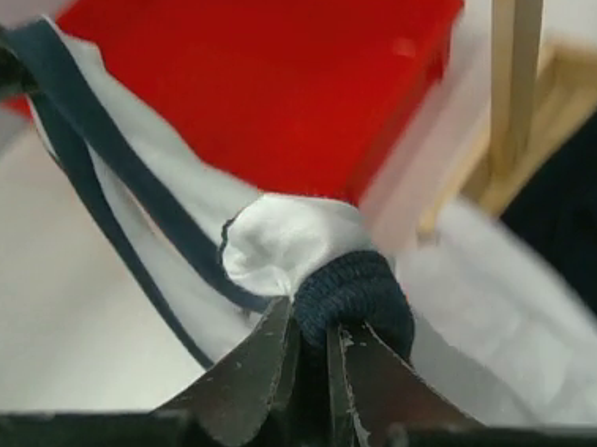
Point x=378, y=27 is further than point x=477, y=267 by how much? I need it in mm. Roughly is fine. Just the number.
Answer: 269
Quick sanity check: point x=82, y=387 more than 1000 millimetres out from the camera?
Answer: no
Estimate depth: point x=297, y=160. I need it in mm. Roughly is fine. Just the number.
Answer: 608
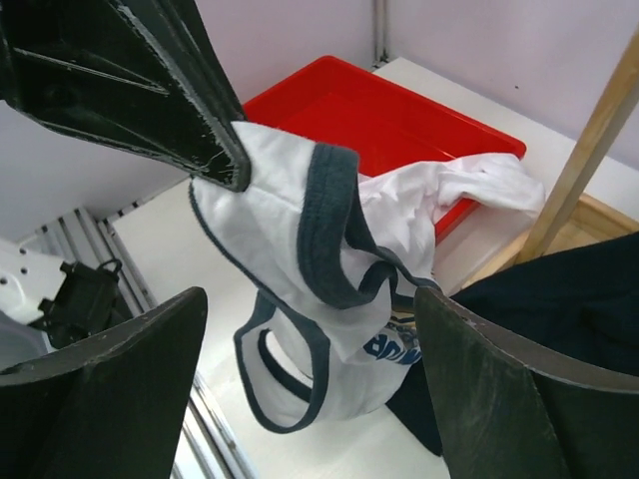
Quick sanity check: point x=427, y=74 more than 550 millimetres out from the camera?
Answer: yes
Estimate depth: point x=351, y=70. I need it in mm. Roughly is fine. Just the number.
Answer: 735
